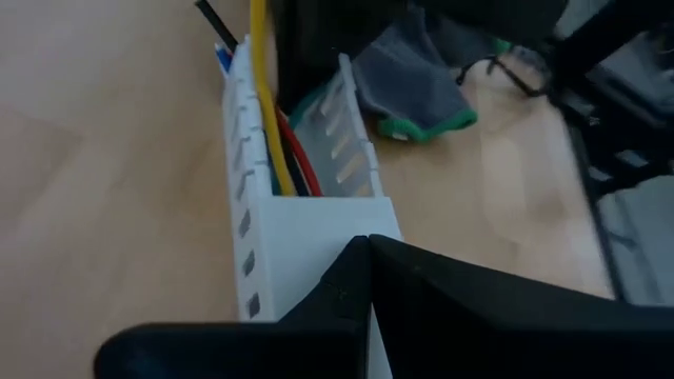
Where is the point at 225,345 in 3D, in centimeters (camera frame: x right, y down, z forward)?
(-1.1, 1.4, 3.2)

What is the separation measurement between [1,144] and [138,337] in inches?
3.80

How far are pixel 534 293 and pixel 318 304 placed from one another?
33 mm

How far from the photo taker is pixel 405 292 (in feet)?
0.220

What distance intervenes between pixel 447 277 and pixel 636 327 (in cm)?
2.7

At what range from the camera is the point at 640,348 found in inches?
1.38

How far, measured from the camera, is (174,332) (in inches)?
1.23

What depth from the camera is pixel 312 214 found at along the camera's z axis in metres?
0.098

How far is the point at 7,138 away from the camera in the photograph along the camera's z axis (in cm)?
9.2

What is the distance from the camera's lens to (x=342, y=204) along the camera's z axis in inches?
4.04

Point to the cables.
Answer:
(276,147)

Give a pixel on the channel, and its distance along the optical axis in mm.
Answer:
(316, 223), 97 mm

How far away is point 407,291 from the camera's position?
6.7cm

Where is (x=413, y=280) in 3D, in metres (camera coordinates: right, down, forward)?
(0.014, 0.016, 0.064)

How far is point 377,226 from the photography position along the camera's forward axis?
0.103 m

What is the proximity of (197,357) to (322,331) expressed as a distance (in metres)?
0.012
